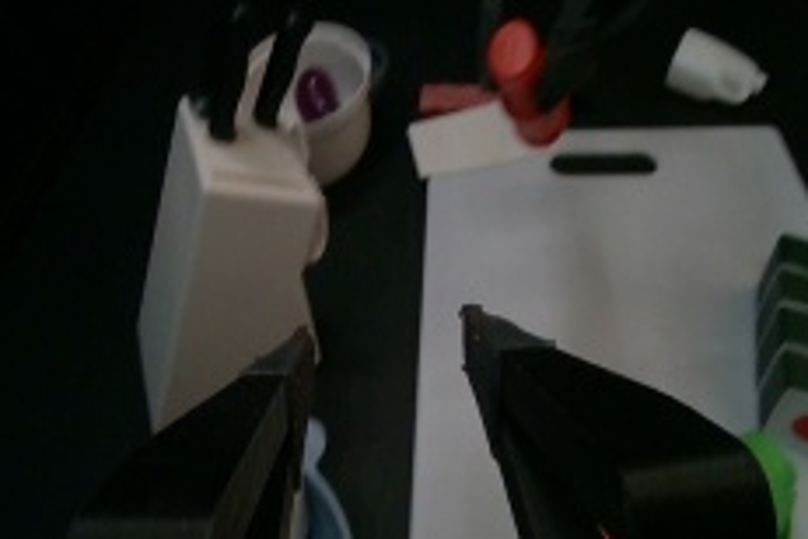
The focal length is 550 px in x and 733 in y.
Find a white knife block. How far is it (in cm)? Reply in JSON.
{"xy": [239, 222], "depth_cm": 27.3}
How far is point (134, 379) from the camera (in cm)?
36.2
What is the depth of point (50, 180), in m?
0.477
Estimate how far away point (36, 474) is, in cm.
33.5
